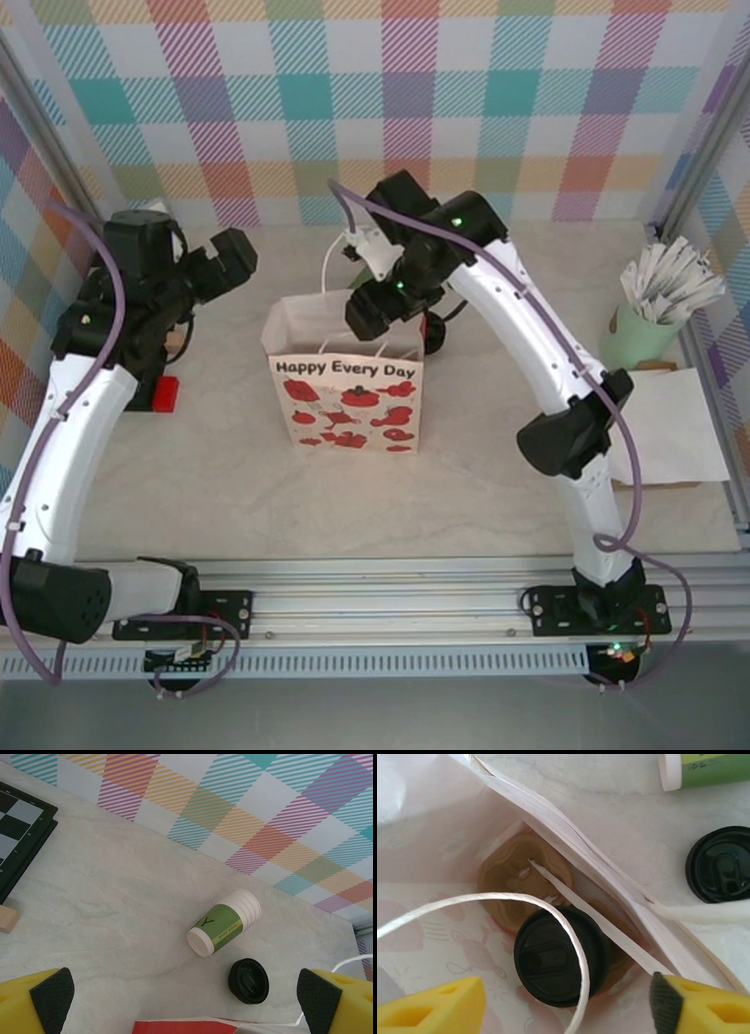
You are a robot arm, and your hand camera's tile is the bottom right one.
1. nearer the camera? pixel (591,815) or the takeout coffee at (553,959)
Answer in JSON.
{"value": "takeout coffee at (553,959)"}
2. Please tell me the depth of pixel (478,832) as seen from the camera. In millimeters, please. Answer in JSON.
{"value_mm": 245}
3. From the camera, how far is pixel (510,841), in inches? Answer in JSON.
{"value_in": 12.2}
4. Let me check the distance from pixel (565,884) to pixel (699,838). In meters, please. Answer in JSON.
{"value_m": 0.174}
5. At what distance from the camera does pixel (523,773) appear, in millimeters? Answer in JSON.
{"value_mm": 345}
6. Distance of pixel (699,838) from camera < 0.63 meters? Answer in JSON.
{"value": true}
